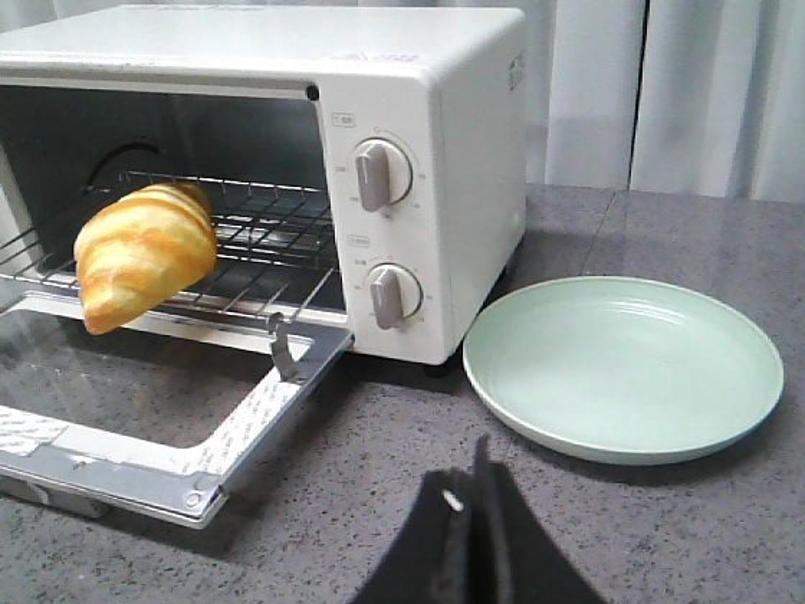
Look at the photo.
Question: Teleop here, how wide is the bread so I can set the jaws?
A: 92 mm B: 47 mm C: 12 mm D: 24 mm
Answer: A

